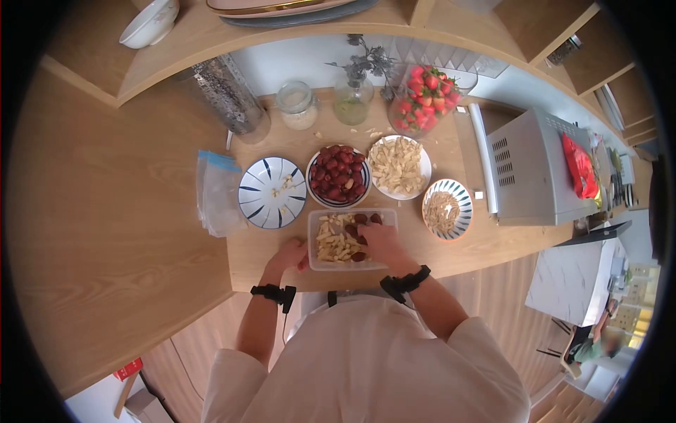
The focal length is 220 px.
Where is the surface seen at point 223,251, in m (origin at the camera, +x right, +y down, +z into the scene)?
(-0.340, 0.121, 0.574)

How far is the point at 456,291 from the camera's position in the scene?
1.430 metres

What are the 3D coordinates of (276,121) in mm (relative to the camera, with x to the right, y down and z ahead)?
(-191, -281, 618)

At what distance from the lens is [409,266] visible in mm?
423

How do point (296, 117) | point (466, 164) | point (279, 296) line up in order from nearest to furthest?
point (279, 296) → point (296, 117) → point (466, 164)

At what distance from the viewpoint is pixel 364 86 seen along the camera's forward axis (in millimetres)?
478

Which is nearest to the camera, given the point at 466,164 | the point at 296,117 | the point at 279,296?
the point at 279,296

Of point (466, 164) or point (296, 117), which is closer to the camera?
point (296, 117)

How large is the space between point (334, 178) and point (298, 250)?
0.212 m

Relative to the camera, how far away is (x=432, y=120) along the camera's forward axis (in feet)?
1.650

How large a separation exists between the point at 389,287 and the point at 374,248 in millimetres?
95

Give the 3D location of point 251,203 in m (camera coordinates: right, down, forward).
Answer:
(-0.249, -0.021, 0.594)

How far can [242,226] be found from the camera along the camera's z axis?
0.601 m

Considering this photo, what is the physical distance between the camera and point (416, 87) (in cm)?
40.3

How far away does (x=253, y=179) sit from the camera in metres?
0.582

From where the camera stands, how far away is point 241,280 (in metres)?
0.606

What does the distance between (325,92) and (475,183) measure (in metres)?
0.559

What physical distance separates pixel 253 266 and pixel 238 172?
0.950 feet

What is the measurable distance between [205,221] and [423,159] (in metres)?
0.621

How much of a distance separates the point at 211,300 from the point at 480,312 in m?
1.903

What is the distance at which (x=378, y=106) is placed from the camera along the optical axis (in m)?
0.611
